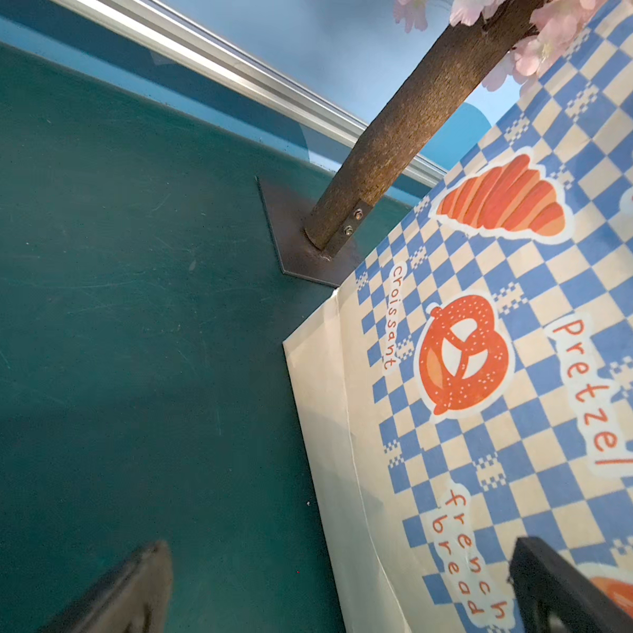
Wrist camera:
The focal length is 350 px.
How far forward until the jaws are level with the metal plate seen at x=306, y=262? Around 12.2 inches
Looking at the image, how far left or right of the fingertips is the metal plate seen at x=306, y=262? Left 1.5 inches
